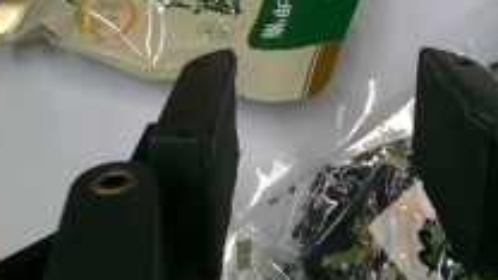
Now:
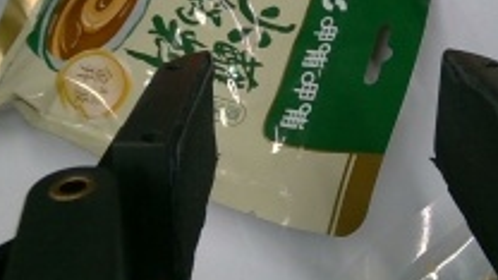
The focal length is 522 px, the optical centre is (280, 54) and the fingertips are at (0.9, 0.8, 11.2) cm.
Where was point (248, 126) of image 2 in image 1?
[235, 41]
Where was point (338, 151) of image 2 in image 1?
[308, 45]
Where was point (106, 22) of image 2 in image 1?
out of view
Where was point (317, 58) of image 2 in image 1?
out of view
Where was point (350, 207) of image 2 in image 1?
[318, 76]
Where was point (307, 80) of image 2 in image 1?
[282, 3]
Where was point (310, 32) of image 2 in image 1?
out of view
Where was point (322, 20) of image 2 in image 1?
out of view
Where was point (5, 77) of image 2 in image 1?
[30, 13]
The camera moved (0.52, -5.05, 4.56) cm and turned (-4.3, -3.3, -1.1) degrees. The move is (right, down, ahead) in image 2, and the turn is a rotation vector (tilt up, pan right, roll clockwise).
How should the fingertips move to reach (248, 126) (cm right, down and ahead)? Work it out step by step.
Match in image 1: (235, 41)
Lens distortion: small
With the camera's turn undone = (235, 41) rotated by (4.3, 3.3, 1.1) degrees = (266, 1)
Disparity in y = 1 - 126 = -125 px
Pixels from centre = 1 - 54 = -53 px
Depth = (focal length * move down - pixels from centre * move ahead) / disparity = (522 * (-5.05) - (-53) * 4.56) / (-125) = (-2636.1 - (-241.68)) / (-125) = -2394.42 / (-125) = 19.2 cm
Right of the camera = (x - centre x) * depth / focal length = (248 - 280) * 19.2 / 522 = -1.2 cm
Down from the camera = (y - centre y) * depth / focal length = (126 - 54) * 19.2 / 522 = 2.6 cm
Offset = (right, down, depth) - fingertips = (-1.2, 2.6, 19.2) - (0.9, 0.8, 11.2) = (-2.1, 1.8, 8.0) cm
Between the fingers? no
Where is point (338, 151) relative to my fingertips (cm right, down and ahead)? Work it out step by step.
Match in image 1: (308, 45)
Lens distortion: small
With the camera's turn undone = (308, 45) rotated by (4.3, 3.3, 1.1) degrees = (339, 6)
Disparity in y = 6 - 151 = -145 px
Pixels from centre = 6 - 54 = -48 px
Depth = (focal length * move down - pixels from centre * move ahead) / disparity = (522 * (-5.05) - (-48) * 4.56) / (-145) = (-2636.1 - (-218.88)) / (-145) = -2417.22 / (-145) = 16.7 cm
Right of the camera = (x - centre x) * depth / focal length = (338 - 280) * 16.7 / 522 = 1.9 cm
Down from the camera = (y - centre y) * depth / focal length = (151 - 54) * 16.7 / 522 = 3.1 cm
Offset = (right, down, depth) - fingertips = (1.9, 3.1, 16.7) - (0.9, 0.8, 11.2) = (1.0, 2.3, 5.5) cm
Between the fingers? no
